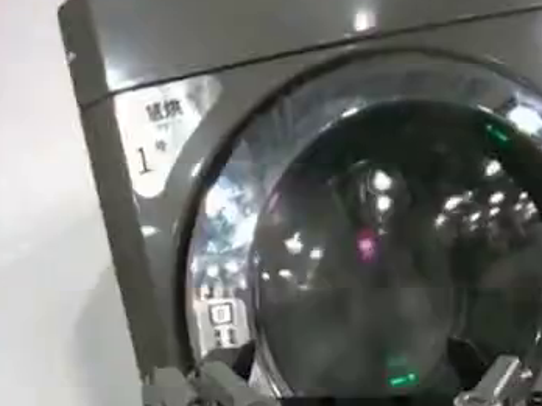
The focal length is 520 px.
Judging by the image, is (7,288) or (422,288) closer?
(422,288)

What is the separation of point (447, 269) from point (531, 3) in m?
0.38

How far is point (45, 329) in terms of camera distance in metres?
1.25

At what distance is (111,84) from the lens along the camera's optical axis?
62.3 centimetres

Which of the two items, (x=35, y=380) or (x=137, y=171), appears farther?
(x=35, y=380)

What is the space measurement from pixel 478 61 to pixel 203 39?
0.34 m

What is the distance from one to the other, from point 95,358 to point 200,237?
0.81m

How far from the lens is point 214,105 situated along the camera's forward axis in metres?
0.62

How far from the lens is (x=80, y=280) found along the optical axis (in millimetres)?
1290

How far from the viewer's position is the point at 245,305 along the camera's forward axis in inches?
22.40

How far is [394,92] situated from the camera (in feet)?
2.00

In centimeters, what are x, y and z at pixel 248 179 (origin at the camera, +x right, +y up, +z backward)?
(-2.3, 2.5, -58.6)

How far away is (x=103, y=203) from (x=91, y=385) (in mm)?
769

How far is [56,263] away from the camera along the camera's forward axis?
1299mm

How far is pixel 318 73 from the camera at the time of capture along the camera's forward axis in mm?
614

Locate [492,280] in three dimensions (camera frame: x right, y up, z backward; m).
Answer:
(0.285, -0.100, -0.627)

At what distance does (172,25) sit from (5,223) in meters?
0.90

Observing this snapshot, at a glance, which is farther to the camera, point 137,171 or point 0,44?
point 0,44

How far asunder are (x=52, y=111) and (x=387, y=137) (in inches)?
41.75

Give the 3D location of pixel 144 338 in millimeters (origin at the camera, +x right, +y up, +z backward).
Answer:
(-140, -152, -589)

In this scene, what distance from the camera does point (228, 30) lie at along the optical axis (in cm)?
63.7
